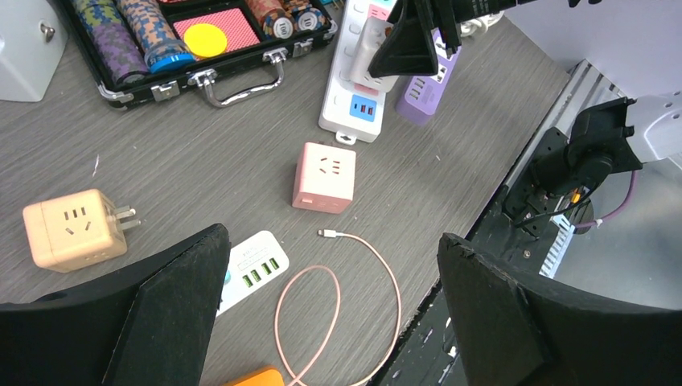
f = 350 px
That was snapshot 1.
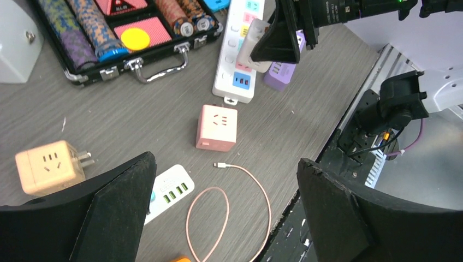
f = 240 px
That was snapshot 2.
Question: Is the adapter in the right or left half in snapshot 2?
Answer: Left.

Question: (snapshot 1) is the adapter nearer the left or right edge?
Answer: Left.

